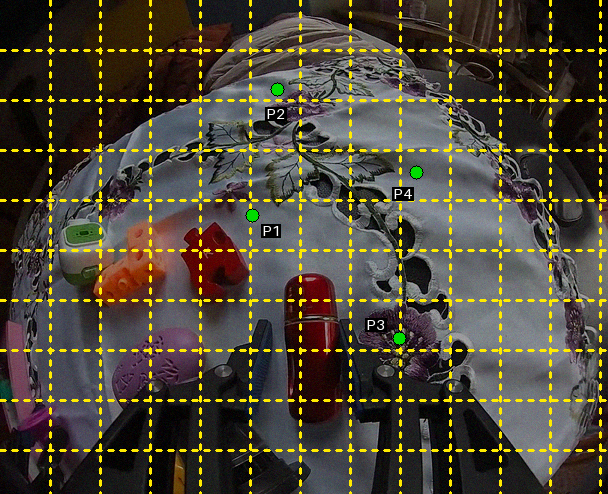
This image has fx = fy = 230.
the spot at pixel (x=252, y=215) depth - 15.1 cm
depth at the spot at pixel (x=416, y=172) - 15.2 cm
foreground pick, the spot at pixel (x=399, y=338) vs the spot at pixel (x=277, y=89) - The spot at pixel (x=399, y=338)
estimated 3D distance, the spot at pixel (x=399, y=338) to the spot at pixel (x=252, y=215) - 11.8 cm
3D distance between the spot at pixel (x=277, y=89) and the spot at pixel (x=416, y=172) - 18.5 cm
